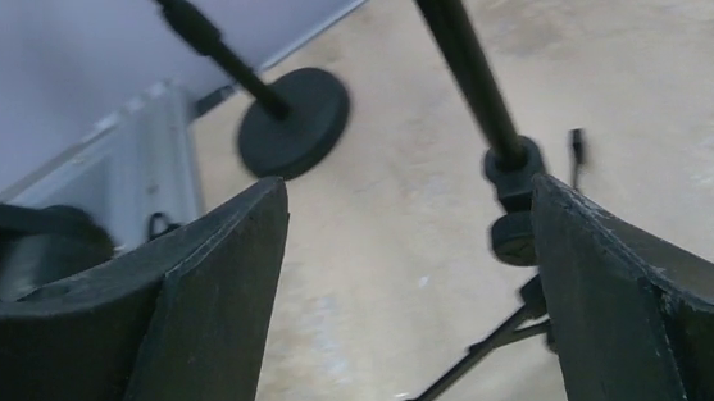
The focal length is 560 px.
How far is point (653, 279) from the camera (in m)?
0.08
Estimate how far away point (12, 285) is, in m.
0.28
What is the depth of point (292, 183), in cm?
43.9
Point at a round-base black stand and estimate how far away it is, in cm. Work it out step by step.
Pixel: (286, 144)
Opposite edges: (251, 172), (336, 77)
Apparent size = √((336 − 251)² + (172 − 77)²) = 127 px
True size ≈ 10.4 cm
Depth = focal length × true size ÷ apparent size = 560 × 10.4 ÷ 127 = 45.9 cm
